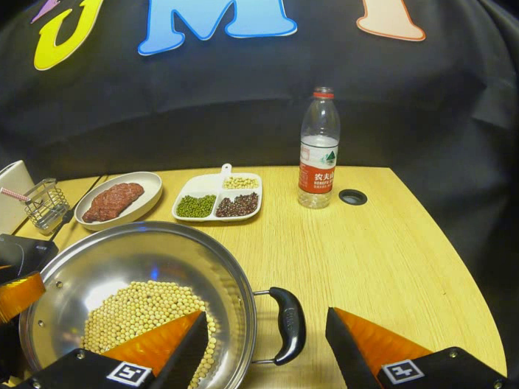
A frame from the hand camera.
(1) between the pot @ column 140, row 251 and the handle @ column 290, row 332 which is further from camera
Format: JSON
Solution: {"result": "pot"}
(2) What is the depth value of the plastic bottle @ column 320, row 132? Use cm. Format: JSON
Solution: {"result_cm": 32.6}
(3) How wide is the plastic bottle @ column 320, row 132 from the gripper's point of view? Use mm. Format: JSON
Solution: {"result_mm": 57}
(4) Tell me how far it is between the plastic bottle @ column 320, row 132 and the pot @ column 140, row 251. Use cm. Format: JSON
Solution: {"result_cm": 31.4}
